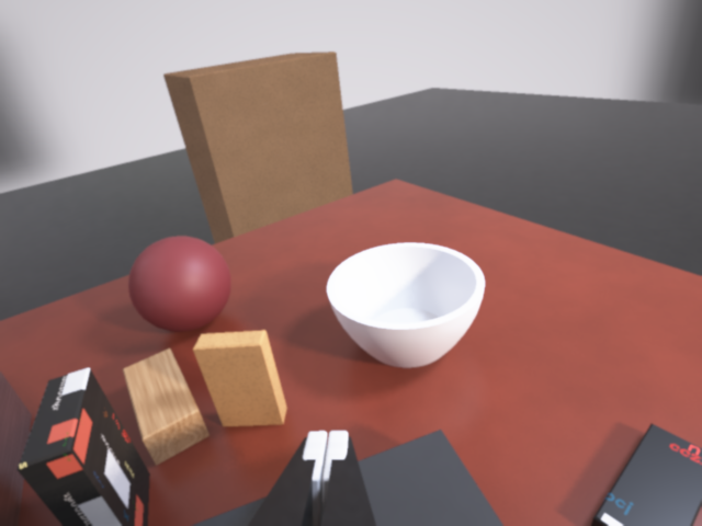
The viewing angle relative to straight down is 60 degrees.
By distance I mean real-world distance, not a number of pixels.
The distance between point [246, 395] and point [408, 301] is 12.7cm.
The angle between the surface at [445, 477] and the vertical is 90 degrees.
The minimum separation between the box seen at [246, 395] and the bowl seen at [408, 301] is 4.2cm.
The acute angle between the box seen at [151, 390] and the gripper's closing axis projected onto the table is 56 degrees.
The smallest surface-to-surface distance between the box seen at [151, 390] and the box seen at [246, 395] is 0.8cm.
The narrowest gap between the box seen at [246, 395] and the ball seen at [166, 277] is 6.6cm.
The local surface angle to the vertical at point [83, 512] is 0 degrees.
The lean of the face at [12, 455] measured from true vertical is 0 degrees.
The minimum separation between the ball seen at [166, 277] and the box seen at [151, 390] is 2.2cm.
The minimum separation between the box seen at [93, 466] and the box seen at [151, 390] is 0.5cm.
